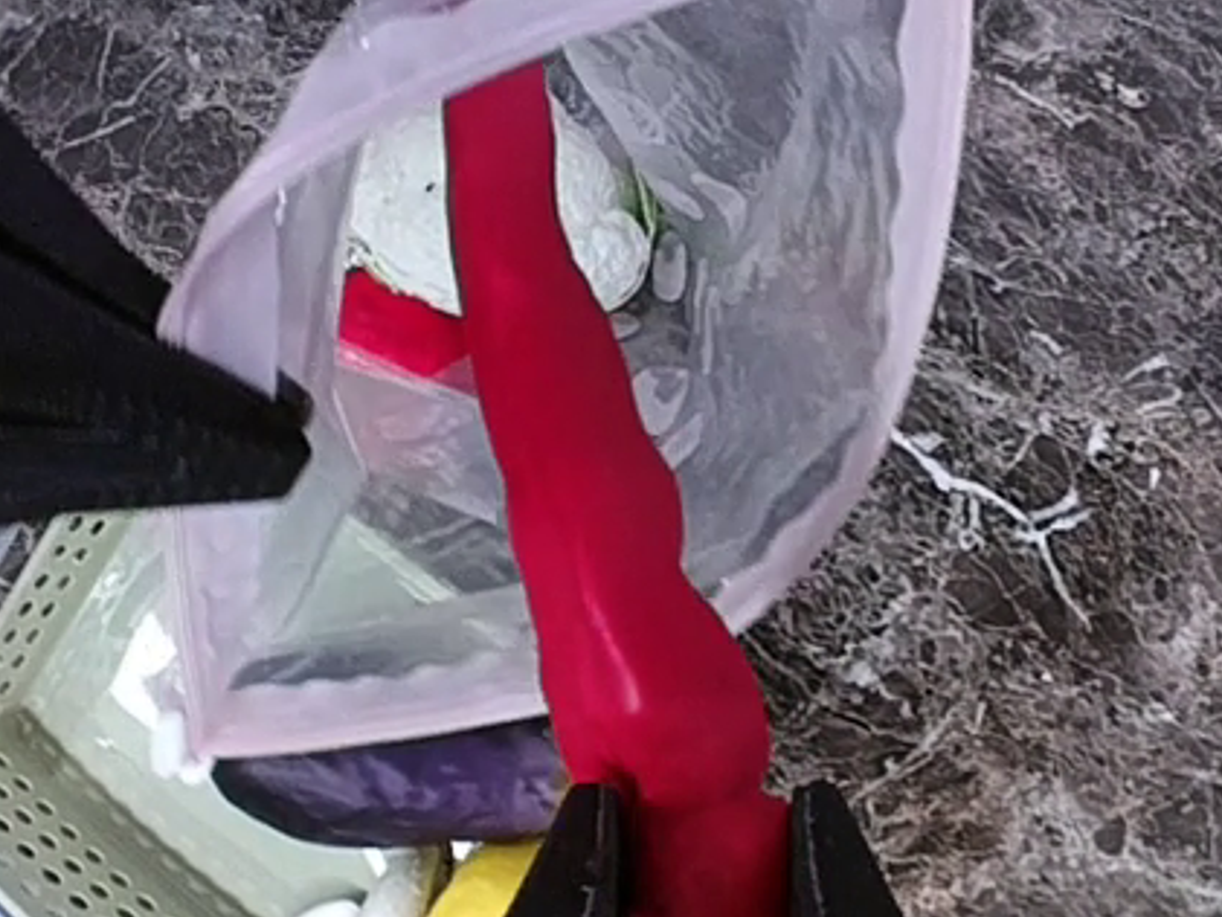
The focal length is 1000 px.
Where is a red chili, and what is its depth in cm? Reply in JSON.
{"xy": [648, 680], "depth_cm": 9.2}
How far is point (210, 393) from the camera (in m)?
0.11
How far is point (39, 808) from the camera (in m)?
0.32
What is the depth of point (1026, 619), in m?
0.37
